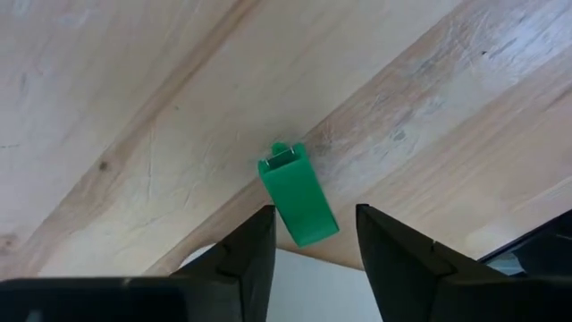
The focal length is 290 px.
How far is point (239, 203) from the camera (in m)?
0.124
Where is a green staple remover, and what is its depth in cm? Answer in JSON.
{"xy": [287, 171], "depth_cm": 10.1}
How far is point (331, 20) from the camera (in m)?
0.082
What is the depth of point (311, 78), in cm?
9.3
